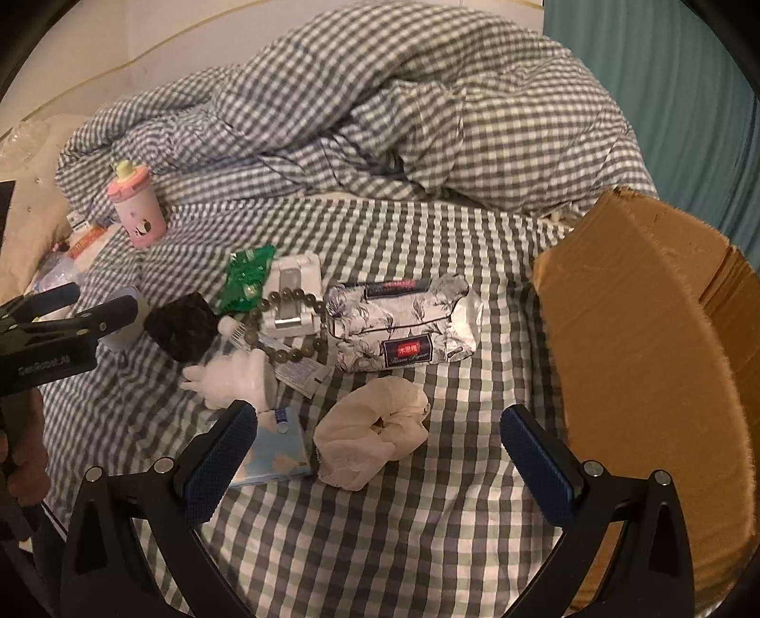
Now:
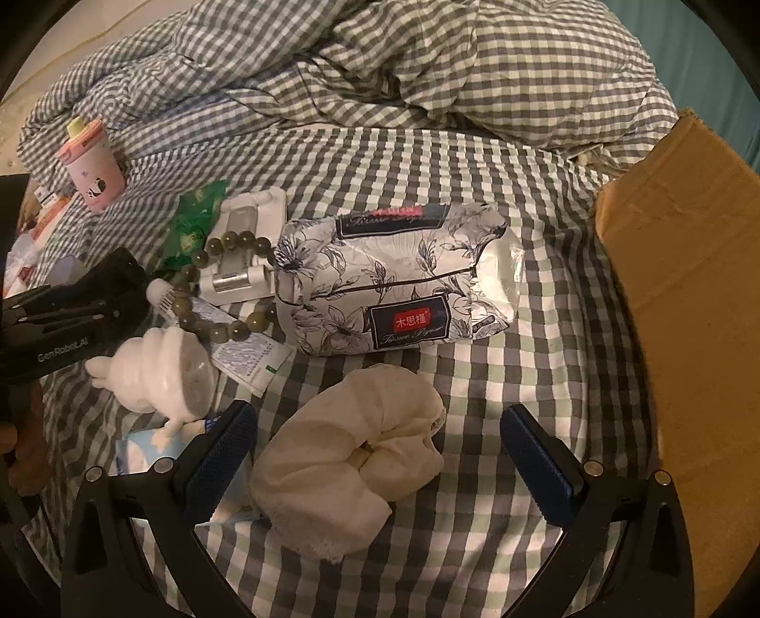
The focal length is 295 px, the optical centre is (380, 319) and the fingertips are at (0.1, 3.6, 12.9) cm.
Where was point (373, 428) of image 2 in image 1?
[385, 410]
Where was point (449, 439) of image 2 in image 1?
[433, 425]
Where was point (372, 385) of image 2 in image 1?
[385, 386]
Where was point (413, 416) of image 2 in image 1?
[409, 405]
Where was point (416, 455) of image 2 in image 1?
[411, 427]
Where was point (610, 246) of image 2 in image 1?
[542, 297]
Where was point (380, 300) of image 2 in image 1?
[389, 337]
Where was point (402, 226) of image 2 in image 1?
[403, 292]
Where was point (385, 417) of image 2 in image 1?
[393, 404]
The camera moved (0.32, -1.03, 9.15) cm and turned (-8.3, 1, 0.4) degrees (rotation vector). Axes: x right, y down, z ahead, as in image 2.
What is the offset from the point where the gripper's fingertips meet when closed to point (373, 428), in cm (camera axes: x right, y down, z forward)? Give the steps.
In image 1: (385, 410)
Lens distortion: small
With the camera's turn undone = (385, 410) rotated by (8.3, -1, -0.4) degrees = (380, 365)
Disparity in y = 365 - 428 = -63 px
Pixels from centre = 365 - 319 = 46 px
Depth = (focal length * move down - pixels from centre * move ahead) / disparity = (295 * (-1.03) - 46 * 9.15) / (-63) = (-303.85 - 420.9) / (-63) = -724.75 / (-63) = 11.5 cm
Right of the camera ~ -0.3 cm
Down from the camera ~ 4.5 cm
Offset = (right, down, depth) - fingertips = (-0.3, 4.5, 11.5) - (0.1, 3.6, 12.9) = (-0.4, 0.9, -1.4) cm
If I closed now, would that point be between the fingertips? yes
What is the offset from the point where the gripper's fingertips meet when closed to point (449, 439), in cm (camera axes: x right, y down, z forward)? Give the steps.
In image 1: (433, 425)
Lens distortion: small
With the camera's turn undone = (433, 425) rotated by (8.3, -1, -0.4) degrees = (426, 378)
Disparity in y = 378 - 439 = -61 px
Pixels from centre = 378 - 319 = 59 px
Depth = (focal length * move down - pixels from centre * move ahead) / disparity = (295 * (-1.03) - 59 * 9.15) / (-61) = (-303.85 - 539.85) / (-61) = -843.7 / (-61) = 13.8 cm
Right of the camera ~ 3.5 cm
Down from the camera ~ 6.1 cm
Offset = (right, down, depth) - fingertips = (3.5, 6.1, 13.8) - (0.1, 3.6, 12.9) = (3.4, 2.5, 0.9) cm
If I closed now, would that point be between the fingertips? no
